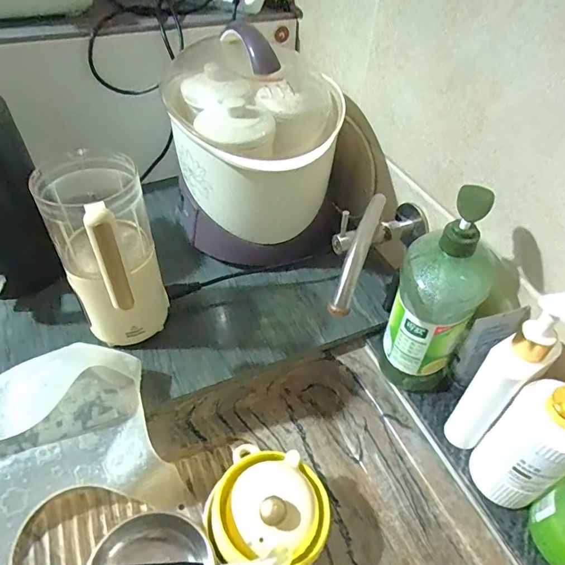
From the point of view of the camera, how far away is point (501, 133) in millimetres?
470

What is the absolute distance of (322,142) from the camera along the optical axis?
59.1 centimetres

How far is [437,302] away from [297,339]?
211mm

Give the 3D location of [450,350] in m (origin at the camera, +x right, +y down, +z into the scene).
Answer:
(0.199, 0.080, 0.528)

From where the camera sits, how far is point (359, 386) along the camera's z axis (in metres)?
0.605

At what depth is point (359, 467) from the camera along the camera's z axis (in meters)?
0.604

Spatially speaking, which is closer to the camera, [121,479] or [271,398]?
[121,479]

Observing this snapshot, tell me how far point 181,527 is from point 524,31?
23.50 inches

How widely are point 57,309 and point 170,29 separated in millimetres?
475

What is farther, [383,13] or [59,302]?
[59,302]

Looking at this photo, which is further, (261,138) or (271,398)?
(271,398)

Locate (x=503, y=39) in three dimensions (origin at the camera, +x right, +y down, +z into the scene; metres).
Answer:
(0.213, -0.234, 0.430)

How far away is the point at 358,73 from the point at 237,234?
304mm

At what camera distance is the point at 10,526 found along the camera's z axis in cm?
46.9

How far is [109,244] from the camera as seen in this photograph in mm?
415

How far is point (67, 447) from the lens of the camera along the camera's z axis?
0.508 metres

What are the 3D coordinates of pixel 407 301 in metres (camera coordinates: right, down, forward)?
(0.139, 0.021, 0.498)

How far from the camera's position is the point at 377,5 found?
0.587 m

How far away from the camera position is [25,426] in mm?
491

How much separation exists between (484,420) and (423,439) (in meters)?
0.097

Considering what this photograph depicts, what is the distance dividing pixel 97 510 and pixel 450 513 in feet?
1.315

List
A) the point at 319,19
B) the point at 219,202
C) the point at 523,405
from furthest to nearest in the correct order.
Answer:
the point at 319,19, the point at 219,202, the point at 523,405

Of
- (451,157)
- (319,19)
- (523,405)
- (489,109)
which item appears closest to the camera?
(523,405)
